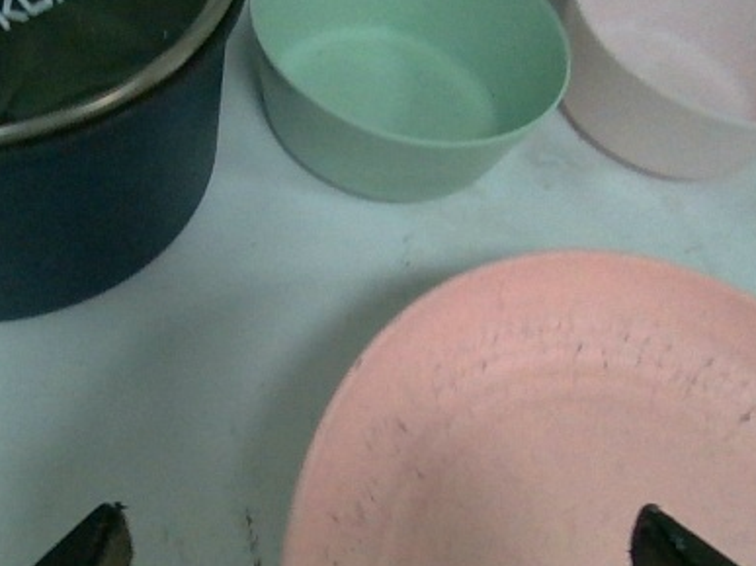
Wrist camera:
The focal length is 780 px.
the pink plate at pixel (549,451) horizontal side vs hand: right
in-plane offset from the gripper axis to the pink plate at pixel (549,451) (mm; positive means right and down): 72, 81
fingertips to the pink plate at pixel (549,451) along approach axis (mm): 117
